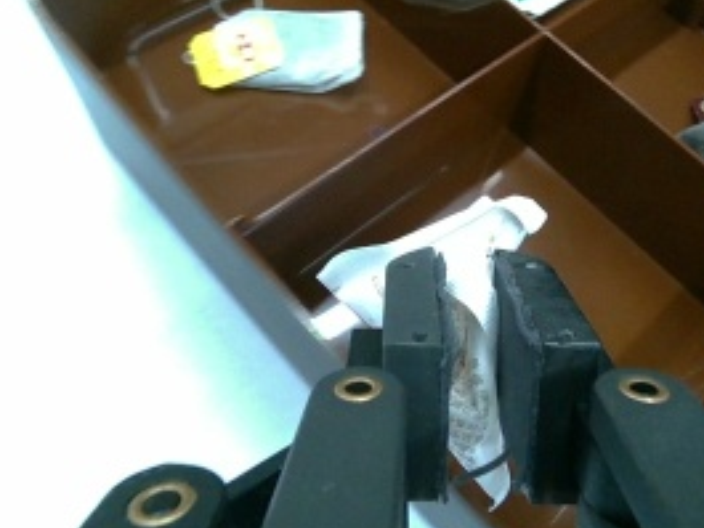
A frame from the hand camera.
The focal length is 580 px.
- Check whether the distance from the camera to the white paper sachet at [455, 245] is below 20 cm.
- yes
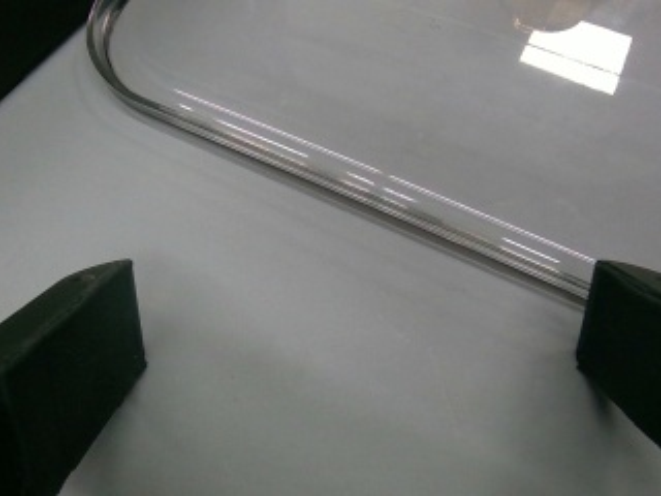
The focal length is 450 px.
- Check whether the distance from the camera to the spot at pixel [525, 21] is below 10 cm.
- no
